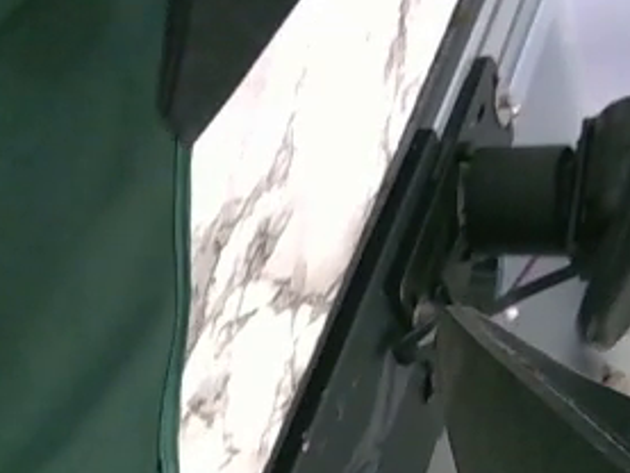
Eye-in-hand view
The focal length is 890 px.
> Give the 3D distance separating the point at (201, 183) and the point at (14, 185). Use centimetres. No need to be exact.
approx. 9 cm
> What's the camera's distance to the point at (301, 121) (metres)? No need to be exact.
approx. 0.37 m
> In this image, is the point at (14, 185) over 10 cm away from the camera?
yes
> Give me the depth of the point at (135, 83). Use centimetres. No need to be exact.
approx. 27 cm
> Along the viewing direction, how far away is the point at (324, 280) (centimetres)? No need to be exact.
approx. 39 cm
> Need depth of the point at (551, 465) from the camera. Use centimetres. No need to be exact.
approx. 10 cm
